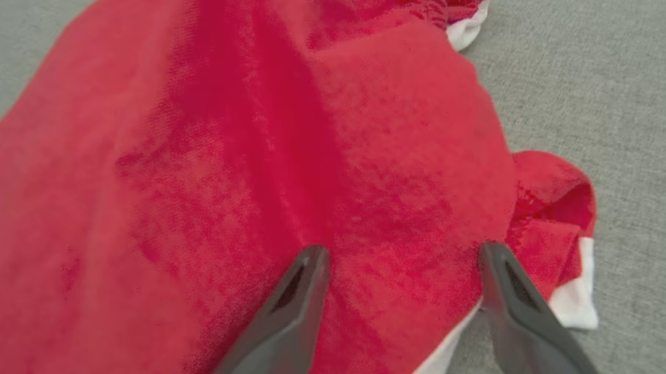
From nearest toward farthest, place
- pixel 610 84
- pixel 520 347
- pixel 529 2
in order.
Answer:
pixel 520 347, pixel 610 84, pixel 529 2

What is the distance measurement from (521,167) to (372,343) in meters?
0.062

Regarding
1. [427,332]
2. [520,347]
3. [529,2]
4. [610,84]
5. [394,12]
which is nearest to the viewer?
[520,347]

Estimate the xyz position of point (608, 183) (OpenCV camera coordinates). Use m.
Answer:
(0.091, -0.002, 0.130)

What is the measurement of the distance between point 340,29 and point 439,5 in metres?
0.041

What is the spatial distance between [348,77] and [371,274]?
0.051m

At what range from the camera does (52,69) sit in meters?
0.132

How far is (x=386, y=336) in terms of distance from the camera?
0.098 metres

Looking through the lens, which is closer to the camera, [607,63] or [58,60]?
[58,60]

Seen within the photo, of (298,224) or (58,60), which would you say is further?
(58,60)

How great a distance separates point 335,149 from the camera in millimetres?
108

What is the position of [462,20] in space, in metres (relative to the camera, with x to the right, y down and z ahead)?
(0.055, -0.070, 0.178)

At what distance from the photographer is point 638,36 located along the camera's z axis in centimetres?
18.4

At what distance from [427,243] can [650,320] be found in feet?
0.209

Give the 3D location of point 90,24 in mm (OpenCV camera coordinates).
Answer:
(-71, -48, 138)

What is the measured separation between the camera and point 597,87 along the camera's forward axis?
16.1 cm

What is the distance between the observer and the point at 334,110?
109mm

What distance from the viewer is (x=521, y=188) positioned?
11.0 cm

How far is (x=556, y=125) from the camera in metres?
0.150

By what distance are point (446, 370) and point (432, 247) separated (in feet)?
0.105

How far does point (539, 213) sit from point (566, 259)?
1.5 cm

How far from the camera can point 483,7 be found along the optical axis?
0.190 meters

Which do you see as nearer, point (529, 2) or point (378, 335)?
point (378, 335)
